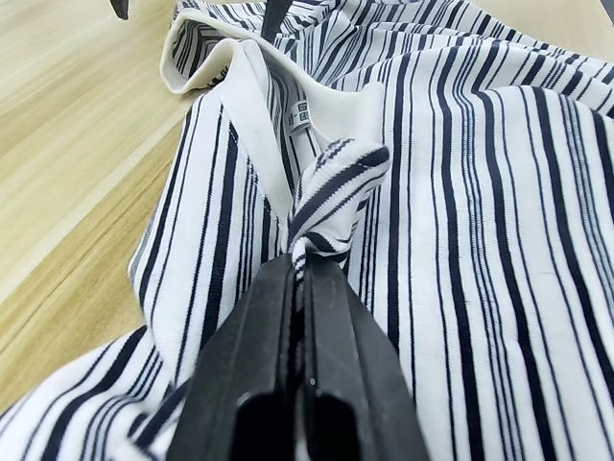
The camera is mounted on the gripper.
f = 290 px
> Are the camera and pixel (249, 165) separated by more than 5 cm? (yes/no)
yes
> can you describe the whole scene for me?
a white garment with dark stripes is spread out on a light wooden surface, with its plain white neckband toward the back. a dark gripper reaches in from the bottom and is pinching up a fold of the fabric. more dark pieces poke in at the top edge, near the cloth.
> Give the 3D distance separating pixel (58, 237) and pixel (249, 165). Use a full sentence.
The straight-line distance between pixel (58, 237) and pixel (249, 165) is 10.0 cm.
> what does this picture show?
a dark gripper pinching a white and dark striped shirt that's lying on a wooden surface.
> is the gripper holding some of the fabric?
yes, it has a bunched-up bit of the fabric between its jaws.
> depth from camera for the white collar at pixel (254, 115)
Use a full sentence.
The distance from the camera to the white collar at pixel (254, 115) is 11.8 cm.
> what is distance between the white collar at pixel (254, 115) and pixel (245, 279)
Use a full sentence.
Measured point to point, the white collar at pixel (254, 115) and pixel (245, 279) are 6.7 cm apart.
